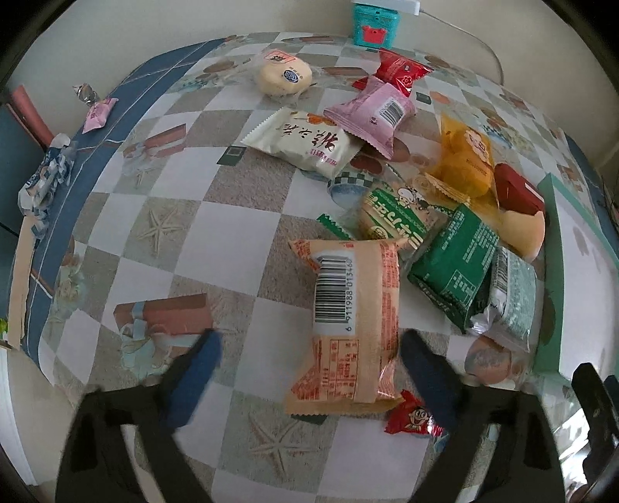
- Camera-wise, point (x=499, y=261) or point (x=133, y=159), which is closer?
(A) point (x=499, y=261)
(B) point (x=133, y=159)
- A
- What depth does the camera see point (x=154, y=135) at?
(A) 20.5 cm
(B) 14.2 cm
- A
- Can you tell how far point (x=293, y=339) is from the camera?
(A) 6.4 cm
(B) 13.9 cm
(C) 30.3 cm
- B
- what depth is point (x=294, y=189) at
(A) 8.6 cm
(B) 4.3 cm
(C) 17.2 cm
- C
